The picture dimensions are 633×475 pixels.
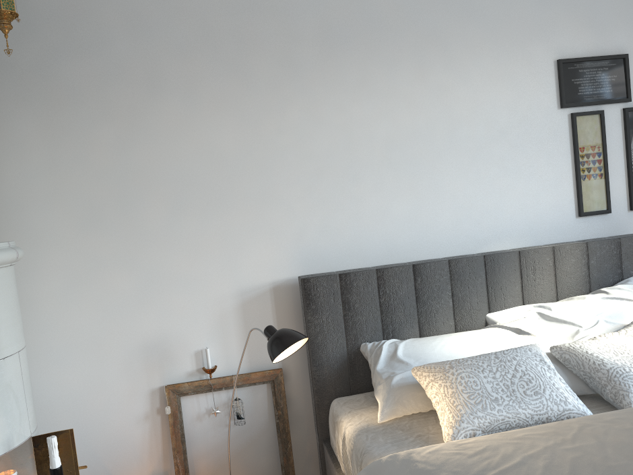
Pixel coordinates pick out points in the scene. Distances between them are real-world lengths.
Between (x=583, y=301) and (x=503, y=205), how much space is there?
568 millimetres

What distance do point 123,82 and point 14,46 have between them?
46 centimetres

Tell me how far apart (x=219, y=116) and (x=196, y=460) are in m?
1.55

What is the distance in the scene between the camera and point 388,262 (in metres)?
2.80

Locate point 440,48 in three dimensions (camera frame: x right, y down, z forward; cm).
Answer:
(58, -88, 280)

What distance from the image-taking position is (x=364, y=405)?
7.90ft

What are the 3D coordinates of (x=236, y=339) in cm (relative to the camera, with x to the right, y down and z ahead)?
(-37, 47, 270)

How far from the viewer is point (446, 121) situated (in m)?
2.82

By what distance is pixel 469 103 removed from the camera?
2.84 m

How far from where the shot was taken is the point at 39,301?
256 centimetres

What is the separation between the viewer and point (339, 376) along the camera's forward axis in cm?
262

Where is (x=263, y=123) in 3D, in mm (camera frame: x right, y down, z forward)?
(-237, -511, 2686)

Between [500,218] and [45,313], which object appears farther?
[500,218]

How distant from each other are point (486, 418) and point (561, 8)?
2.02m

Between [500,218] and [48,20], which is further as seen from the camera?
[500,218]

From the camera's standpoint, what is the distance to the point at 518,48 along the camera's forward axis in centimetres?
286

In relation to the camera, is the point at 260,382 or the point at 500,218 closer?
the point at 260,382

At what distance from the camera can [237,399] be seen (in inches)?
105

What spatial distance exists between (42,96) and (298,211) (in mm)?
1201

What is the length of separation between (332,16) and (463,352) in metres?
1.58

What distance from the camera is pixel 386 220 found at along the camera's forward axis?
279 cm
